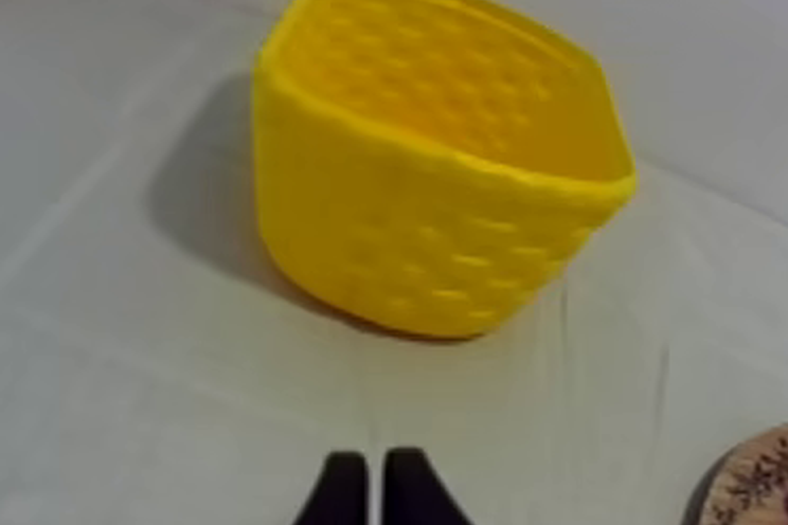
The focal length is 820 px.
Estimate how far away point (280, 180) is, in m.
0.376
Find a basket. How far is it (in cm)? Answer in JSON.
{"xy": [445, 170], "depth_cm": 34.1}
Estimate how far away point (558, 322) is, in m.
0.495
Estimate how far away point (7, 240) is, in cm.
41.1
